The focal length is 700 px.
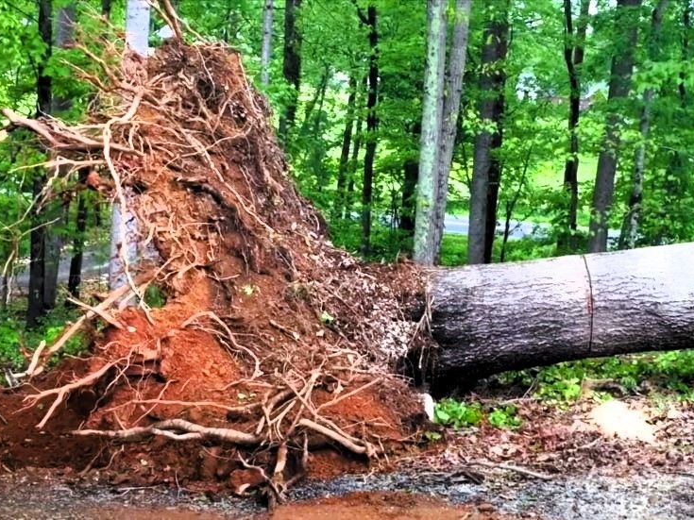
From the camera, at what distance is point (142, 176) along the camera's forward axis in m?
6.16

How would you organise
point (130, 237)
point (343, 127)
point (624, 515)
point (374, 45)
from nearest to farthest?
point (624, 515), point (130, 237), point (374, 45), point (343, 127)

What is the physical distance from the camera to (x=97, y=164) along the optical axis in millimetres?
6021

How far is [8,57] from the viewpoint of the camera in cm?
837

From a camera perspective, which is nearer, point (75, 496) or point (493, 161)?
point (75, 496)

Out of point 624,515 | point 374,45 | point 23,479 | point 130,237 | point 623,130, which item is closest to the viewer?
point 624,515

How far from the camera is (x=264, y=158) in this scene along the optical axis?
748cm

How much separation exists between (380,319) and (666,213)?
7651mm

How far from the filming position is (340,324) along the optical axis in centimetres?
669

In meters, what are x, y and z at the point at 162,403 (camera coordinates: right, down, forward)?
(-1.33, 1.05, 5.27)

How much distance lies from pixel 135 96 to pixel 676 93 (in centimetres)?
945

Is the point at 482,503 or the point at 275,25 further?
the point at 275,25

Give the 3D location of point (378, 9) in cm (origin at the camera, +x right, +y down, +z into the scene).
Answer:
(68, -536, 1511)

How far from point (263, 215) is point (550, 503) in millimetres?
3856

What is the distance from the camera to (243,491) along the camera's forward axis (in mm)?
4847

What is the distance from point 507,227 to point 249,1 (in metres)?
8.18

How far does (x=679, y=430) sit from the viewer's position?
19.7 ft

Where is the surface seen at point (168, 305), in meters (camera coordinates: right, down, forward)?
(-1.46, 0.37, 5.95)

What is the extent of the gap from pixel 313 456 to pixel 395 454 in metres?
0.68

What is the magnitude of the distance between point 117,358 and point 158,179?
5.32ft

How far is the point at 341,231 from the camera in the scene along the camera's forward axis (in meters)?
15.9

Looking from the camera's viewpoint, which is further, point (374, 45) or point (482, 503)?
point (374, 45)

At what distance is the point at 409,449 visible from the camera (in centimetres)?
572
